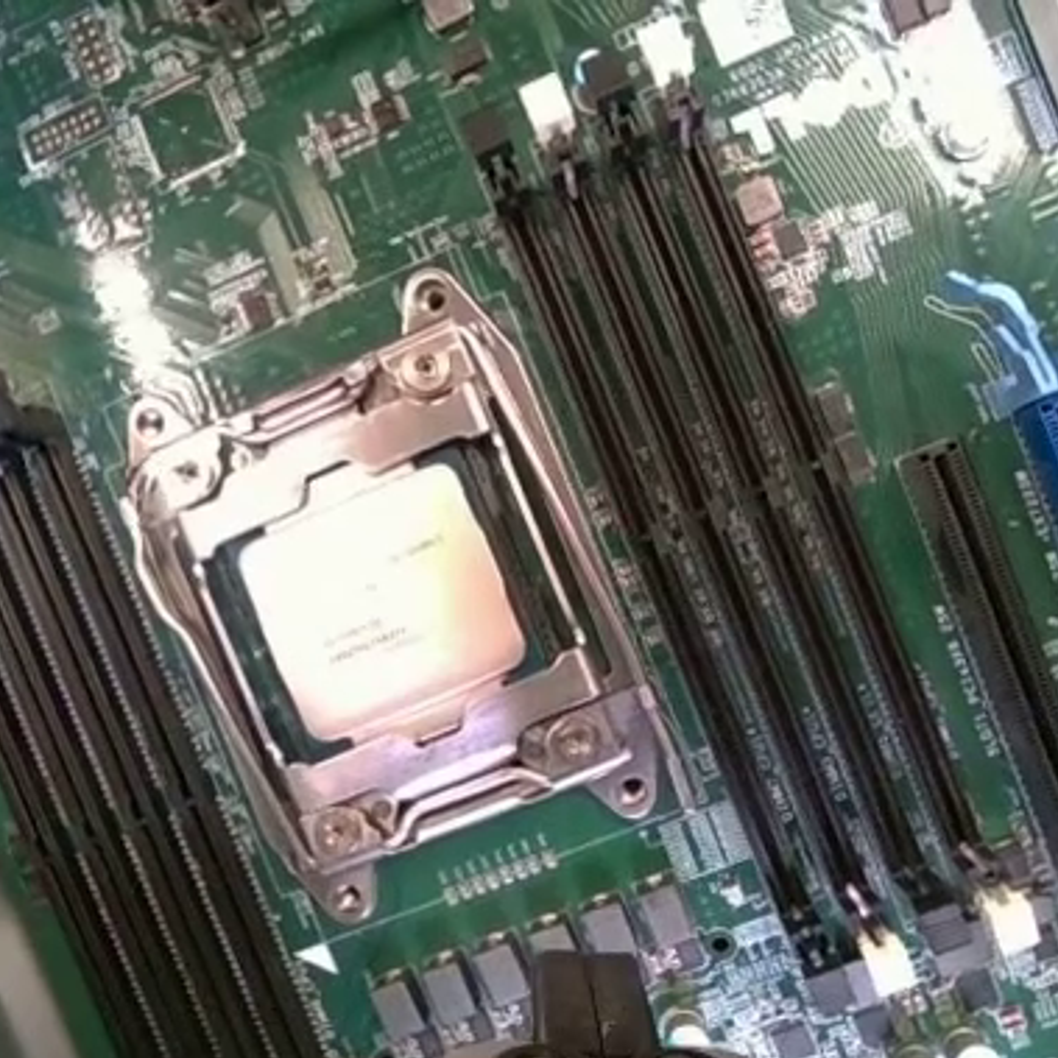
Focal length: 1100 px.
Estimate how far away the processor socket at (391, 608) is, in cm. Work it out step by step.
True span ≈ 7.4 cm
Opposite edges: (208, 691), (582, 522)
Span in the image = √((582 - 208)² + (691 - 522)²) = 410 px
Distance from the camera = focal length × true span / span in the image = 1100 × 7.4 / 410 = 19.9 cm
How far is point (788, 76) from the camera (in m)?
0.18
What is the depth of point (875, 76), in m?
0.18
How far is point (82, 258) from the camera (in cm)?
20.0
